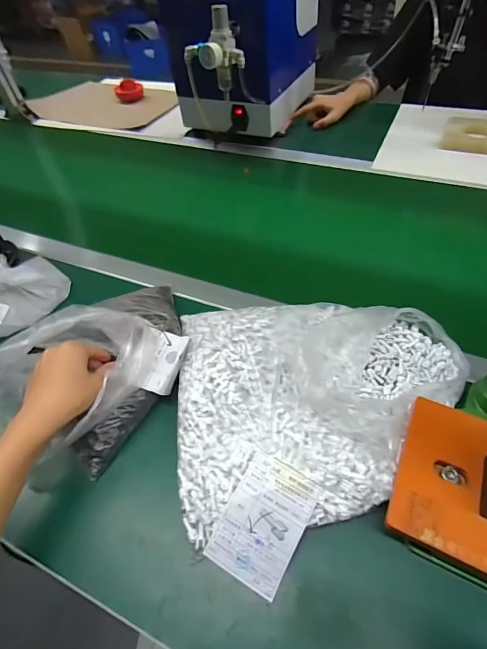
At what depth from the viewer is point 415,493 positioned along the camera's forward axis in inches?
13.32

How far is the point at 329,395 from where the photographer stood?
1.302 feet

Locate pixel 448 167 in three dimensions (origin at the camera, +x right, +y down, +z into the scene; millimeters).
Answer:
(434, -332, 745)

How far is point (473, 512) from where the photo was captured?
328mm

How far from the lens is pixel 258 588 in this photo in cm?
35.0

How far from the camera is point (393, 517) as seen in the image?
0.332 m

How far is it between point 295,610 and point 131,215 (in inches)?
47.34

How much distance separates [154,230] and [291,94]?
629 mm

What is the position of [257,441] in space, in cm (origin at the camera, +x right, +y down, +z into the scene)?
(1.6, 12.2, 40.0)

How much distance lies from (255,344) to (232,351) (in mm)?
31

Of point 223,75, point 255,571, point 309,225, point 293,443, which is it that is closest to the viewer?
point 255,571

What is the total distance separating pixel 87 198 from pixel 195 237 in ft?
1.348

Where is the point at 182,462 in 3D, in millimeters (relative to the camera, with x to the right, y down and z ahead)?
(-64, 146, 411)

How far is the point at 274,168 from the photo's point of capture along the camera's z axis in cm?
112.5

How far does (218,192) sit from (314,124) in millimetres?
387

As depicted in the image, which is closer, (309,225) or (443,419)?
(443,419)

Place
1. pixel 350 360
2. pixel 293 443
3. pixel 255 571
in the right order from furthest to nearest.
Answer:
pixel 350 360, pixel 293 443, pixel 255 571

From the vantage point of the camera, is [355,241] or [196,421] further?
[355,241]

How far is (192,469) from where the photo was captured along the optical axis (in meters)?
0.406

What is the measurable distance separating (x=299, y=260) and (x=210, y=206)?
0.353 metres

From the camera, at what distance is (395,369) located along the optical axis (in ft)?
1.493

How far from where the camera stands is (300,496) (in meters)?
0.365

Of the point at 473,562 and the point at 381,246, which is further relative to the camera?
the point at 381,246
